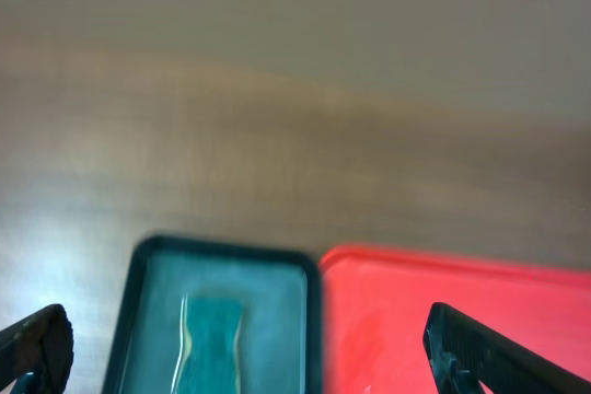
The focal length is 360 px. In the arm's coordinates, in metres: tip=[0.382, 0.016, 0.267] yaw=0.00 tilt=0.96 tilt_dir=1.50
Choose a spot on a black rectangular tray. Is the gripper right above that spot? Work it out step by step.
Black rectangular tray: pixel (268, 277)
Where the gripper would land: (216, 368)
Offset right in the picture ≈ 0.052 m
Offset up in the picture ≈ 0.091 m
Picture right, in the arm's axes = (cos(yaw), sin(yaw)) = (cos(0.00), sin(0.00)) = (1.000, 0.000)
Picture up, in the arm's axes = (-sin(yaw), cos(yaw)) = (0.000, 1.000)
Move = offset right · picture right + offset up · picture up = 0.052 · (1.000, 0.000) + 0.091 · (0.000, 1.000) = (0.052, 0.091) m
Target = tip + move = (0.382, 0.016) + (0.052, 0.091) = (0.434, 0.107) m
Length of the move = √(0.052² + 0.091²) = 0.105 m
Lined up (within 0.02 m)? 0.105 ≥ 0.02, so no
